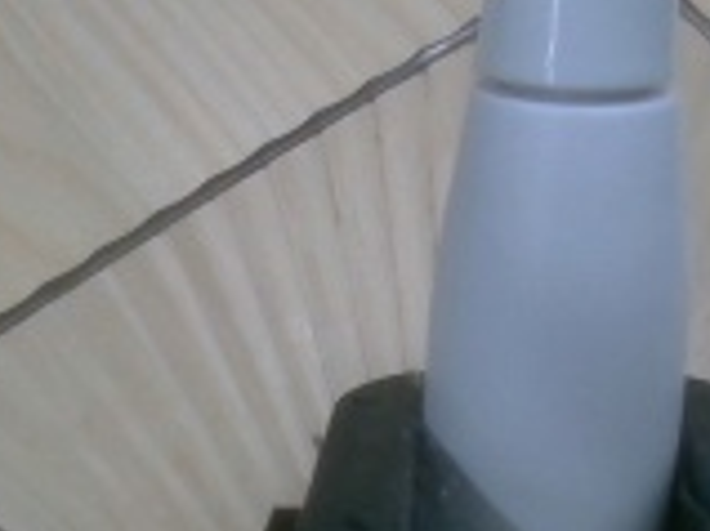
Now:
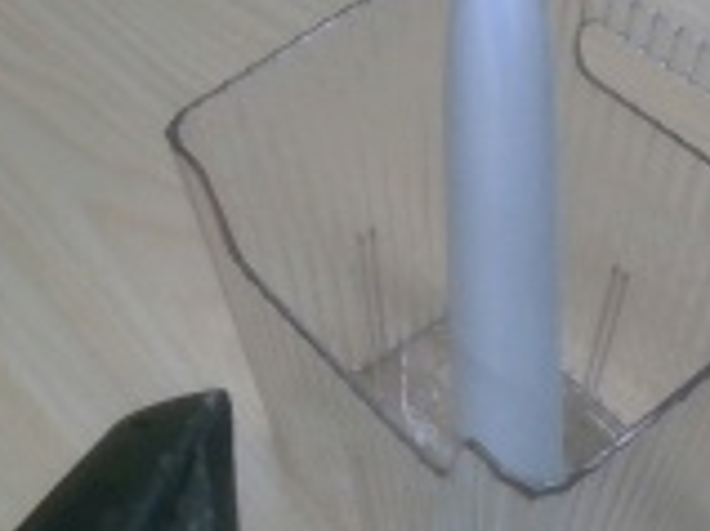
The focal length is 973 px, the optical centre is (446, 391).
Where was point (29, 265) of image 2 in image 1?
out of view
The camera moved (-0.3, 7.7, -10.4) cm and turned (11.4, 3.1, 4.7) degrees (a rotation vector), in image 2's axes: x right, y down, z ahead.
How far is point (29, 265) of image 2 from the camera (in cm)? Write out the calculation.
In image 1: out of view, so can't triangulate
Depth ≈ 30.5 cm
